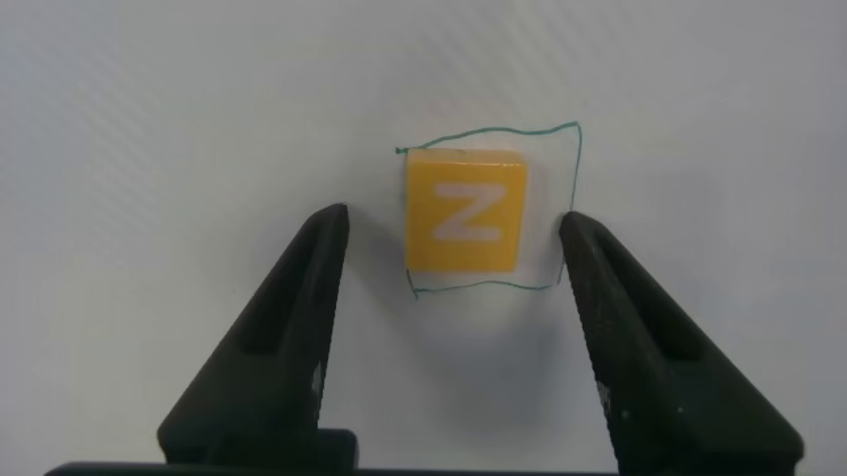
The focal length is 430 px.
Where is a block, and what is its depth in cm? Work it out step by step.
Pixel: (466, 184)
Edge pixels: (466, 150), (466, 271)
Apparent size = 271 - 150 = 121 px
True size ≈ 3.4 cm
Depth = focal length × true size / apparent size = 430 × 3.4 / 121 = 12.1 cm
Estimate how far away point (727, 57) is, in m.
0.111
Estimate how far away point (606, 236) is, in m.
0.116
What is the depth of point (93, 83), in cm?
10.9
